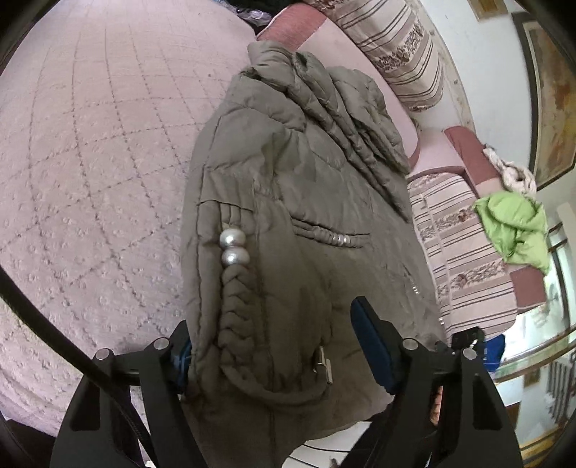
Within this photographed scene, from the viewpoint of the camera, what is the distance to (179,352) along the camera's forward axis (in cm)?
6.8

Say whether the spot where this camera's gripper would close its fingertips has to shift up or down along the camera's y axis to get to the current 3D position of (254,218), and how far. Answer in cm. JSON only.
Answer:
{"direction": "up", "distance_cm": 4.7}

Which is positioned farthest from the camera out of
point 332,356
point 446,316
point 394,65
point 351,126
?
point 446,316

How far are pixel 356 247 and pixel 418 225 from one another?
0.809 metres

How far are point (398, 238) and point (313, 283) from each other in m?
0.287

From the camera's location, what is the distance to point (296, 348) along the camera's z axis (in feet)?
0.331

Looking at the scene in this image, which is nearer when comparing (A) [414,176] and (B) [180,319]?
(B) [180,319]

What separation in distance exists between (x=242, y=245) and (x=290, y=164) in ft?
0.348

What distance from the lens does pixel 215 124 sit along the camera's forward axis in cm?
13.8

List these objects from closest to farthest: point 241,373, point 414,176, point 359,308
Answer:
point 241,373 < point 359,308 < point 414,176

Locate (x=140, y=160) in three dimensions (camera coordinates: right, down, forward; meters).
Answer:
(-0.092, -0.050, 0.110)

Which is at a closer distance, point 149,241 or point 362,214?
point 149,241

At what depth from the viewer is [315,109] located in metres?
0.264

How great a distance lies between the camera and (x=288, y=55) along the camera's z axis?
0.262 metres

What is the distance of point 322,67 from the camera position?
26.7cm

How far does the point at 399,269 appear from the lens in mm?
298

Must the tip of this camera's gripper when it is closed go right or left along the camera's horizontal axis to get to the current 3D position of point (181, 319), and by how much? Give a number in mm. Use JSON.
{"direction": "left", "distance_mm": 55}

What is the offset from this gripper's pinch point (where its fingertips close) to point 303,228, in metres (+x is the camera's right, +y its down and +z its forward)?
(0.012, -0.045, 0.034)

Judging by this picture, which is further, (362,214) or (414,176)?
(414,176)

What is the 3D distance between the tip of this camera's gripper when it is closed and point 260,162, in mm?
92

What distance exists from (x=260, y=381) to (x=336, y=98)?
0.348 meters

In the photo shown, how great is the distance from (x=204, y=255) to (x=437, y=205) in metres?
1.012

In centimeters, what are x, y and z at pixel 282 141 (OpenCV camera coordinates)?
(-0.4, -8.7, 18.0)

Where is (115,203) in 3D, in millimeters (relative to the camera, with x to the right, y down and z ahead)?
(-92, -20, 91)

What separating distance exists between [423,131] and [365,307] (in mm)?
1265

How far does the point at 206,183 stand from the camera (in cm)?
11.0

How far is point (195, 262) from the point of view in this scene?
0.291 ft
